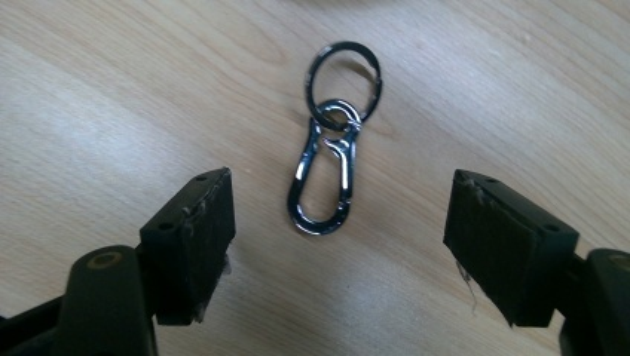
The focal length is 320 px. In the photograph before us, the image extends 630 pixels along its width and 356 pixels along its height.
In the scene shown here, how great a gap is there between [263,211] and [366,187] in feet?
0.132

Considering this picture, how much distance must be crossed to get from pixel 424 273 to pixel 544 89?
85 millimetres

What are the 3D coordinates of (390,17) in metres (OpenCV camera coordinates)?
(0.027, -0.058, 0.115)

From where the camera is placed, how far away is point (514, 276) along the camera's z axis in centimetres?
7.1

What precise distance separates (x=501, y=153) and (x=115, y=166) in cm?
14.6

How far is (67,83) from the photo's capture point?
0.367ft

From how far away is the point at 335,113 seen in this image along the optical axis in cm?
11.7

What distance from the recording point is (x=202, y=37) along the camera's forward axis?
0.113 metres

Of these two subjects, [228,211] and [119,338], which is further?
[228,211]

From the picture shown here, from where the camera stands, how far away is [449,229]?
95 mm

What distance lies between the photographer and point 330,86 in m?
0.118

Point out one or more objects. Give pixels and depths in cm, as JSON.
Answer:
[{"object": "table", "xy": [112, 89], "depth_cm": 11.3}, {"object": "metal key clip", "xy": [327, 174], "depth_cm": 12.2}]

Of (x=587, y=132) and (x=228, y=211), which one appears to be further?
(x=587, y=132)

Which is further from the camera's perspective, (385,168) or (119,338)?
(385,168)

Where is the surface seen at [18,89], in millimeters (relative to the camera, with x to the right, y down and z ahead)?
(-102, -31, 111)

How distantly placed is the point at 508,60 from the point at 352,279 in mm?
103

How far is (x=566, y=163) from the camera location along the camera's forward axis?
5.02 inches

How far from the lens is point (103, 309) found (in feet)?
0.171
